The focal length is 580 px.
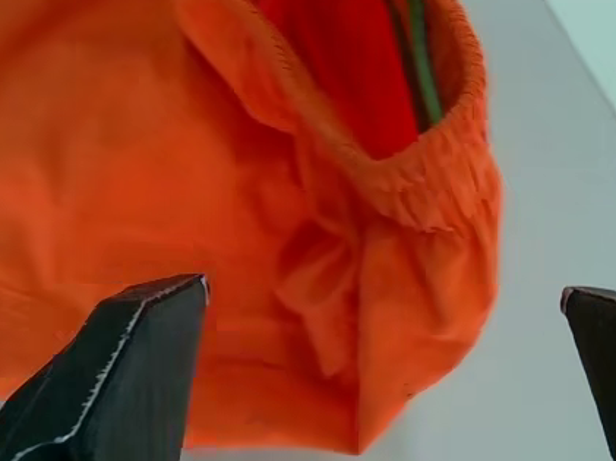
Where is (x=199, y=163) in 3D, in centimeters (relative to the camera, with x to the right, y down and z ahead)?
(-4.4, -2.8, 24.3)

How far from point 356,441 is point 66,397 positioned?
0.474ft

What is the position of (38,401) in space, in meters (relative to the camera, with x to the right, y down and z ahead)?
(-0.029, 0.019, 0.063)

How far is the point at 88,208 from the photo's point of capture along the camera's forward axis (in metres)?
0.234

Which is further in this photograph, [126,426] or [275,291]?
[275,291]

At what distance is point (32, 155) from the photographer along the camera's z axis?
0.807ft

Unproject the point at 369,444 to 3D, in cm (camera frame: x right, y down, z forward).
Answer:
(2.0, 7.0, 18.4)

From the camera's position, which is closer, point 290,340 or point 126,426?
point 126,426

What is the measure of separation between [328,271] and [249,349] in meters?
0.044

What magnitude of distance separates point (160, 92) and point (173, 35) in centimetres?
3.2

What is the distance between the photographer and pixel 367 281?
0.534 ft

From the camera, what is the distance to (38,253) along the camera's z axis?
213 millimetres

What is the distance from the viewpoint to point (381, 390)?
0.169 metres

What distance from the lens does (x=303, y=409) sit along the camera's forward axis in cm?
19.5

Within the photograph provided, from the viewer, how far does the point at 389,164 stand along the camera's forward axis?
0.135 meters

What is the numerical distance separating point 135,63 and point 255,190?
90 millimetres

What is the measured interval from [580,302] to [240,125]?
17.7cm

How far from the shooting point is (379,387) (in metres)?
0.169

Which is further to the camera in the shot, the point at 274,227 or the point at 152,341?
the point at 274,227

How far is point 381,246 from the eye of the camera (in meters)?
0.160

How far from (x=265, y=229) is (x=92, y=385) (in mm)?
155
